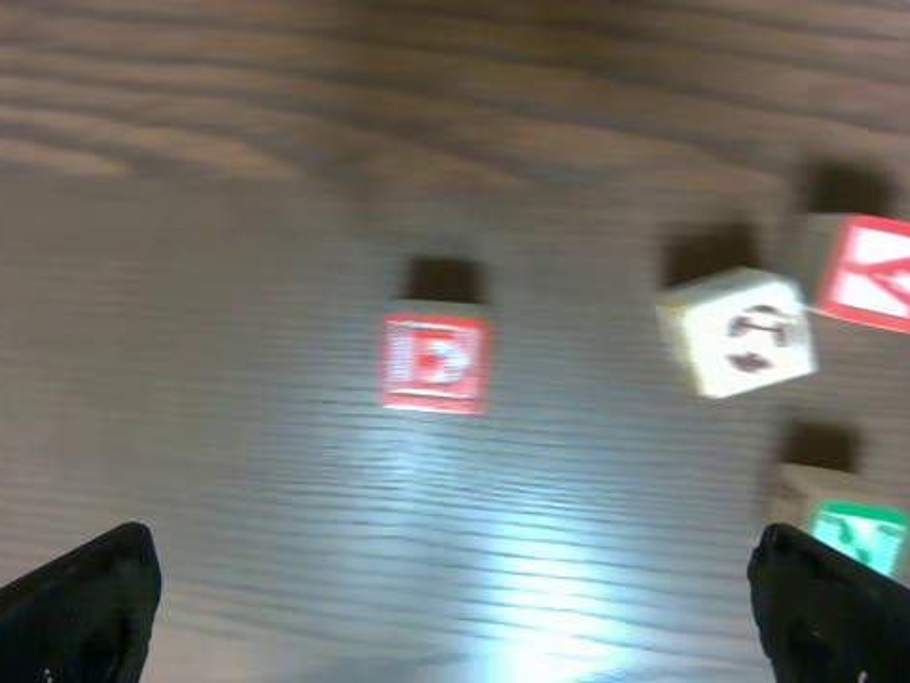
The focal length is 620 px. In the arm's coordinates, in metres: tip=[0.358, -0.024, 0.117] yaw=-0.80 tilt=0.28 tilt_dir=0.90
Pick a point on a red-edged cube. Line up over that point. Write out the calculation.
Red-edged cube: at (436, 334)
Spot straight below the gripper: (457, 396)
Gap right in the image ≈ -0.006 m
Gap up in the image ≈ 0.018 m
Image right, in the arm's axes = (cos(yaw), sin(yaw)) = (cos(-0.80), sin(-0.80)) = (0.697, -0.717)
Image up, in the arm's axes = (-sin(yaw), cos(yaw)) = (0.717, 0.697)
Move = gap right × image right + gap up × image up = -0.006 × (0.697, -0.717) + 0.018 × (0.717, 0.697) = (0.009, 0.017) m
Target = tip + move = (0.358, -0.024) + (0.009, 0.017) = (0.367, -0.007) m
Length of the move = √(0.009² + 0.017²) = 0.019 m
Already lined up (within 0.02 m)? 0.019 < 0.02, so yes
